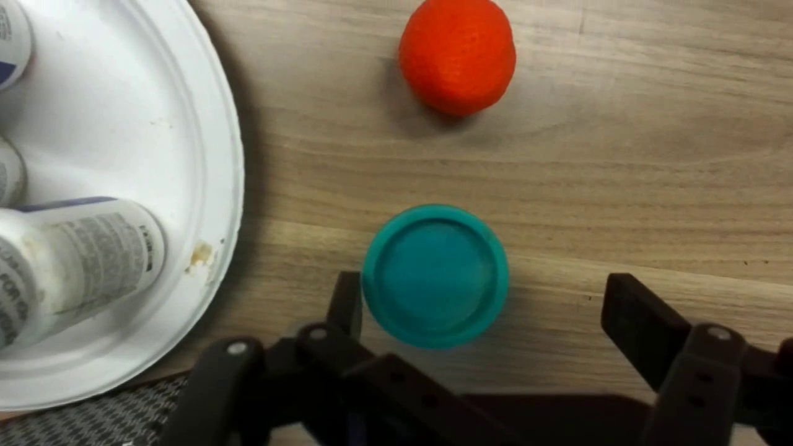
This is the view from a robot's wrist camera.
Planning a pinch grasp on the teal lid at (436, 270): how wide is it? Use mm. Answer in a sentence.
Edge to edge, the teal lid at (436, 270) spans 51 mm.
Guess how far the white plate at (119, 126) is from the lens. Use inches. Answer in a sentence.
The camera sees the white plate at (119, 126) at a depth of 7.8 in.
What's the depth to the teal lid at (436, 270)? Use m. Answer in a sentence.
The z-distance from the camera to the teal lid at (436, 270) is 0.163 m.
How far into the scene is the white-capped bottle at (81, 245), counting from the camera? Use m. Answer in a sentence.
The estimated depth of the white-capped bottle at (81, 245) from the camera is 0.155 m.
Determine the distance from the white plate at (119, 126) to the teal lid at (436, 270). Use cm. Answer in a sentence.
The 3D distance between the white plate at (119, 126) and the teal lid at (436, 270) comes to 15.1 cm.
